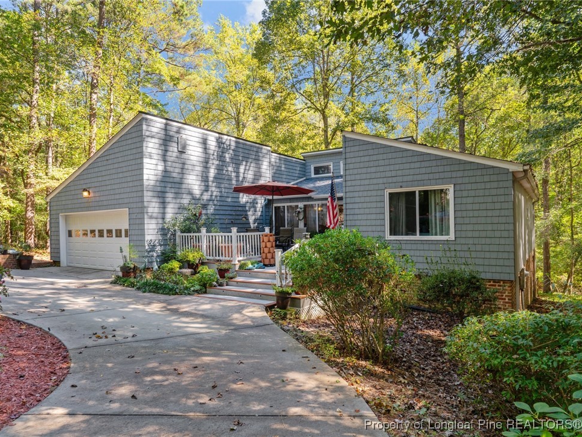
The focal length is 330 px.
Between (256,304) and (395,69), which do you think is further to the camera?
(395,69)

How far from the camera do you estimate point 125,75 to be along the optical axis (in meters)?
17.5

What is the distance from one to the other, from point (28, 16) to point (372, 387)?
769 inches

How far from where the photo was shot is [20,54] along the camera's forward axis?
47.7ft

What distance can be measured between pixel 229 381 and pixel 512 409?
112 inches

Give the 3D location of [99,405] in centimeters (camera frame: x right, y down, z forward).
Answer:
(-178, 174, 304)

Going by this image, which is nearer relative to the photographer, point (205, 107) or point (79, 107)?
point (79, 107)

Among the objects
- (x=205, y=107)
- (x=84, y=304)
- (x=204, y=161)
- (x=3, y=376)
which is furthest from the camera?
(x=205, y=107)

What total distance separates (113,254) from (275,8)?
15112 mm

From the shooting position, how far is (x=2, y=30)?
14216 millimetres

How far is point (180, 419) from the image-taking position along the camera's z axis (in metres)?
2.84

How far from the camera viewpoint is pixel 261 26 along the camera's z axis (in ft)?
62.5

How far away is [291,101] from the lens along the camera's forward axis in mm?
19939

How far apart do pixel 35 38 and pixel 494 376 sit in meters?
20.4

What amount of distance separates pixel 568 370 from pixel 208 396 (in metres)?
3.08

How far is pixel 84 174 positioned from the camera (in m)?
12.6

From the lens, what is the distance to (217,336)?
523cm

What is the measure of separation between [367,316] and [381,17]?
157 inches

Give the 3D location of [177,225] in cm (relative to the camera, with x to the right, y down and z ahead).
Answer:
(-385, 25, 1116)

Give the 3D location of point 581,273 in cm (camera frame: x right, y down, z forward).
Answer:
(1540, 291, 1763)

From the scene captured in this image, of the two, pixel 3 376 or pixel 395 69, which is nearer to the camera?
pixel 3 376

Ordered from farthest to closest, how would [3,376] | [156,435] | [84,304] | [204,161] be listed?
[204,161] > [84,304] > [3,376] > [156,435]

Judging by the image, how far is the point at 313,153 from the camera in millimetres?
16418
